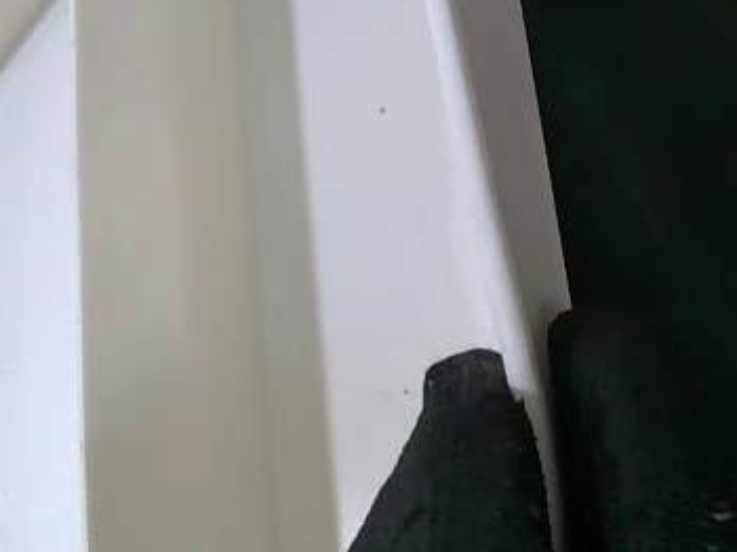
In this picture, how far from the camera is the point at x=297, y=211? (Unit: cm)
17.6 centimeters
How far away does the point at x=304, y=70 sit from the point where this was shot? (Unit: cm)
18.4 centimeters
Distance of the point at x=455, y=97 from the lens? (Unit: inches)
3.9 inches
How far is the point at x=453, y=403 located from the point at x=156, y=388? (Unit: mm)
88 millimeters
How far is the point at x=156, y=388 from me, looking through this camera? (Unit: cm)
15.5 centimeters
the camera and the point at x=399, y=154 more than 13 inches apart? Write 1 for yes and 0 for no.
0
